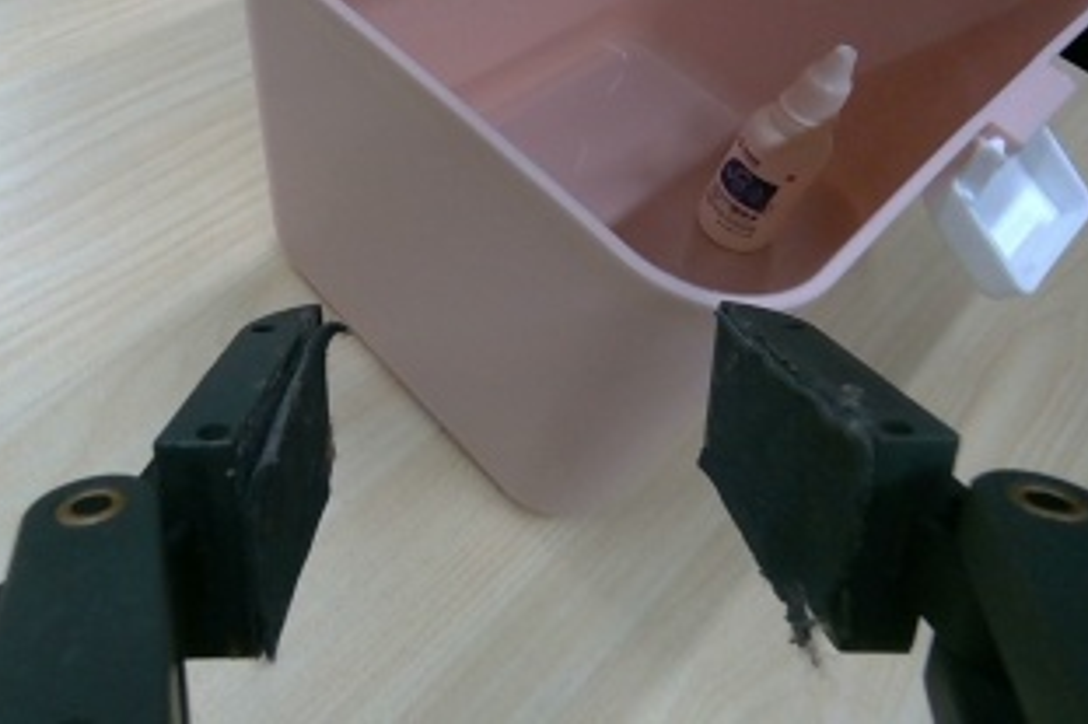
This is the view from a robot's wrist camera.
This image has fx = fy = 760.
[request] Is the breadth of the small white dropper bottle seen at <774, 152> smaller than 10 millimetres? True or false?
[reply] false
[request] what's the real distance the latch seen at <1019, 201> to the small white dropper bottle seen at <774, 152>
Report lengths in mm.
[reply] 92 millimetres
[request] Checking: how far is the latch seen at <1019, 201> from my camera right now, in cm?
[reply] 17.0 centimetres
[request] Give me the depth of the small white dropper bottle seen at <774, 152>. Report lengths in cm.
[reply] 25.5 centimetres
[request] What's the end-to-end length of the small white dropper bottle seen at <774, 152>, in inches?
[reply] 3.2 inches
